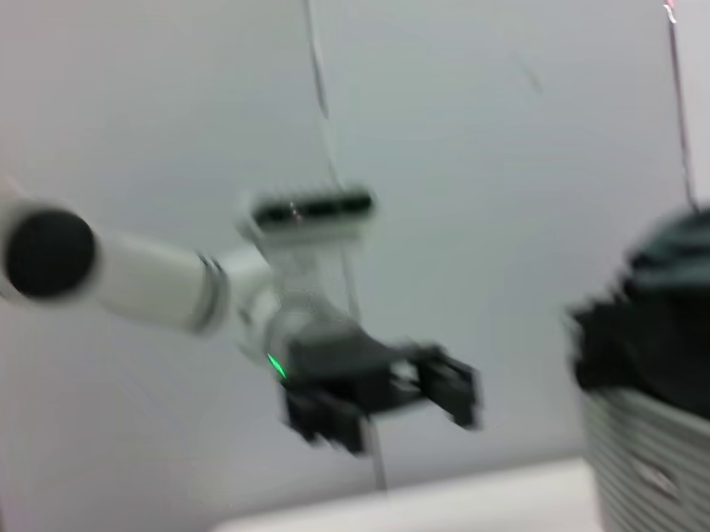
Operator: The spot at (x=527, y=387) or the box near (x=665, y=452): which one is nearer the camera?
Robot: That would be the box near (x=665, y=452).
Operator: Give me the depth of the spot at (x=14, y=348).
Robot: Somewhere near 75.2 cm.
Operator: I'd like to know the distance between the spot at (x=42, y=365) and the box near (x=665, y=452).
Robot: That's roughly 58.6 cm.
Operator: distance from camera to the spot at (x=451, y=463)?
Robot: Roughly 80.2 cm.
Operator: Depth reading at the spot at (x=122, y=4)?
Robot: Approximately 73.7 cm.
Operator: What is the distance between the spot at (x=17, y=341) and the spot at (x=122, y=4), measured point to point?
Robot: approx 35.4 cm
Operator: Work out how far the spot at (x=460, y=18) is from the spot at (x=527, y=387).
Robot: Estimated: 40.3 cm.
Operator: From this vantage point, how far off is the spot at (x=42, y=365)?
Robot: Looks like 75.7 cm.
